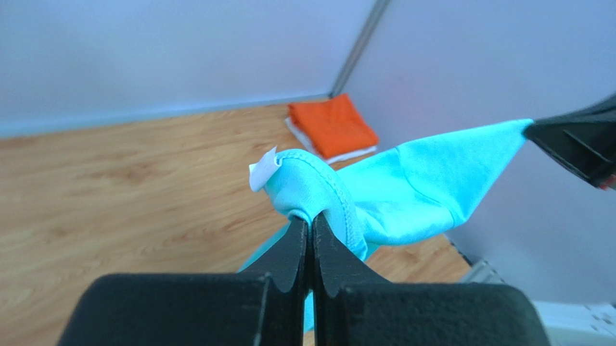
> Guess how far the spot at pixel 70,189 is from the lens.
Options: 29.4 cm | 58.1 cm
58.1 cm
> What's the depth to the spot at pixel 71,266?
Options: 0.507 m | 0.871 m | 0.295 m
0.507 m
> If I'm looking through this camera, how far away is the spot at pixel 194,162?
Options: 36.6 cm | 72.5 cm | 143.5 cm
72.5 cm
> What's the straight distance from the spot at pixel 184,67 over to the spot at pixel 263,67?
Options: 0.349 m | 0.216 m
0.216 m
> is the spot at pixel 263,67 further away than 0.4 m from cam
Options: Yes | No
Yes
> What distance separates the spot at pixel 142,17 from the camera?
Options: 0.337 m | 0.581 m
0.581 m
